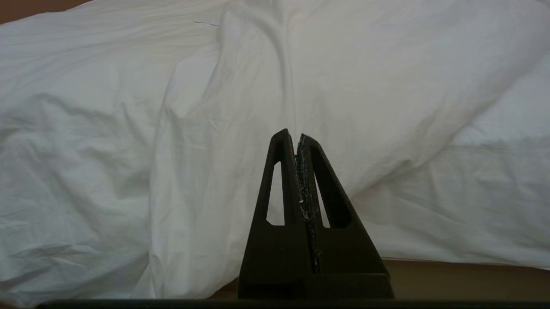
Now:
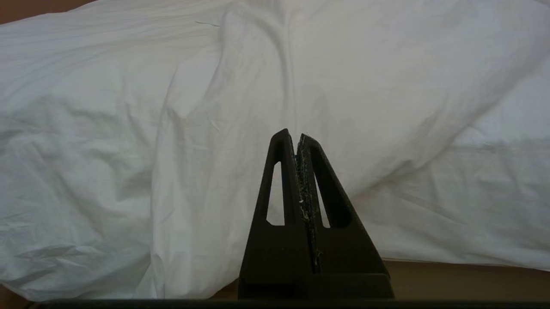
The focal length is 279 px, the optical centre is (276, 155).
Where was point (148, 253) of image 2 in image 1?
[146, 252]
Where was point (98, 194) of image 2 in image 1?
[95, 193]
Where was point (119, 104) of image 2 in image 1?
[117, 103]
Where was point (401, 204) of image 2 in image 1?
[400, 203]
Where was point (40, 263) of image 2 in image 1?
[37, 263]
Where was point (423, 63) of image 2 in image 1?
[423, 62]
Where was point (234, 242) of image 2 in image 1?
[233, 242]
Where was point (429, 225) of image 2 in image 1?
[428, 225]
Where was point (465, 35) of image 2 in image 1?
[464, 34]
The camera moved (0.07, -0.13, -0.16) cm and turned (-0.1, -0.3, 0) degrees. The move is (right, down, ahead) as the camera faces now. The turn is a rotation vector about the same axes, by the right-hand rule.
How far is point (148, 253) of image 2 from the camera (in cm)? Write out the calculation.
In image 1: (146, 252)
Lens distortion: small
Without the rotation = (146, 252) rotated by (0.1, 0.3, 0) degrees = (148, 251)
Shift in y = 251 - 253 = -2 px, too small to triangulate
Estimated depth: about 39.6 cm
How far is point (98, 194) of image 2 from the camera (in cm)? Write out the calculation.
In image 1: (95, 193)
Lens distortion: small
Without the rotation = (95, 193) rotated by (0.1, 0.3, 0) degrees = (97, 192)
Shift in y = 192 - 194 = -2 px, too small to triangulate
Estimated depth: about 38.2 cm
